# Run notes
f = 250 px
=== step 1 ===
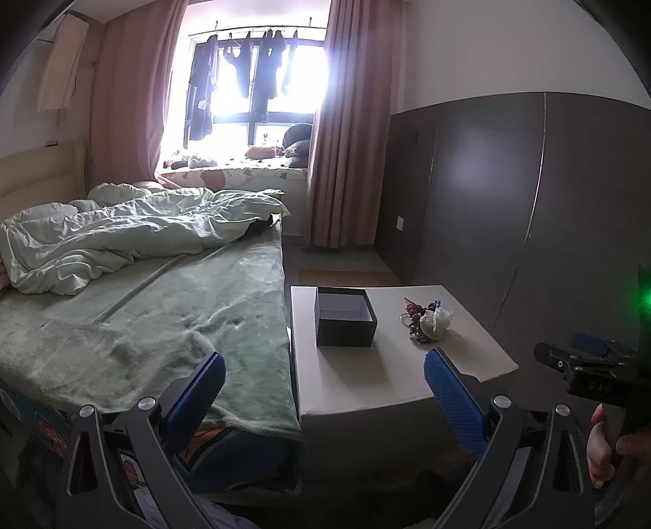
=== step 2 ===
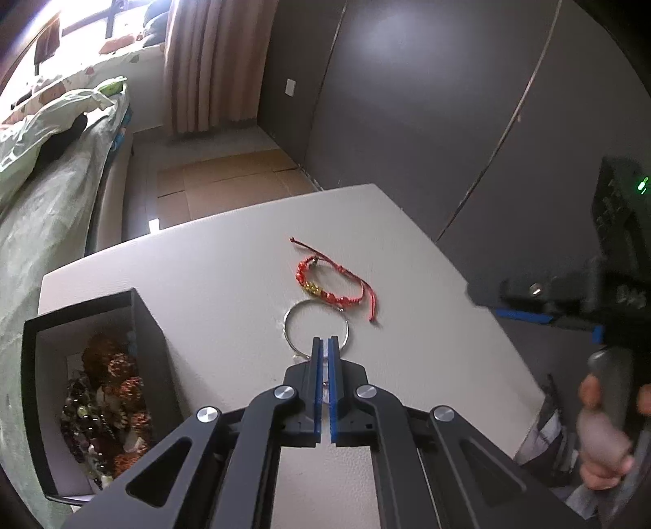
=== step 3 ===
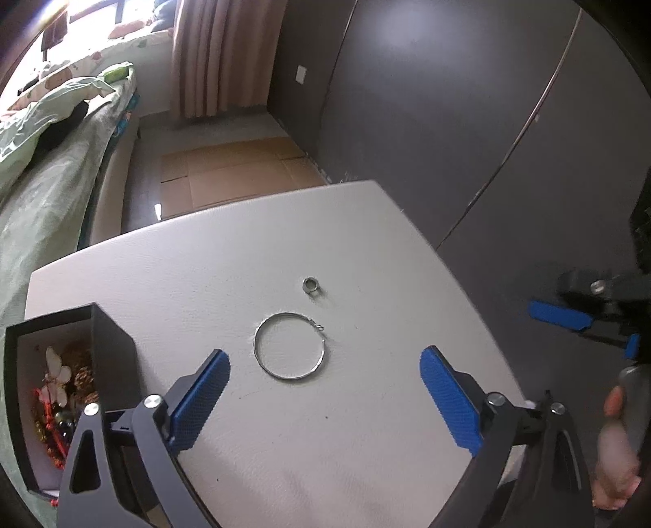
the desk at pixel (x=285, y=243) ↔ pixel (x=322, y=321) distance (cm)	8
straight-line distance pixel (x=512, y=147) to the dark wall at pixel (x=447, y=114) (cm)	19
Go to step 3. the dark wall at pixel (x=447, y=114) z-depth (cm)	47
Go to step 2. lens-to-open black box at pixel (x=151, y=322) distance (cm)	13
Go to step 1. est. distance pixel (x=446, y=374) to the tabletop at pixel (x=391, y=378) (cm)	32
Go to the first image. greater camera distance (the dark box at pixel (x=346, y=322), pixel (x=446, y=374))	dark box at pixel (x=346, y=322)
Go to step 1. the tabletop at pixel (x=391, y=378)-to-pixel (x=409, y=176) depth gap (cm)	113
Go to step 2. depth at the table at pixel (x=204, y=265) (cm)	20
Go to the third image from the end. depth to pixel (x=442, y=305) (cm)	61
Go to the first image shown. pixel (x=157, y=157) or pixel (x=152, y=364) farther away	pixel (x=157, y=157)
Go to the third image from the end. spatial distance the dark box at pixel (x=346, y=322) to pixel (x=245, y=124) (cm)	277
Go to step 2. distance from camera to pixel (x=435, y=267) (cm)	26
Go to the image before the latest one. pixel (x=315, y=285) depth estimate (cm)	21
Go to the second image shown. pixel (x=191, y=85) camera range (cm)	89
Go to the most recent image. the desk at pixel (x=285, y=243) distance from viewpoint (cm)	22
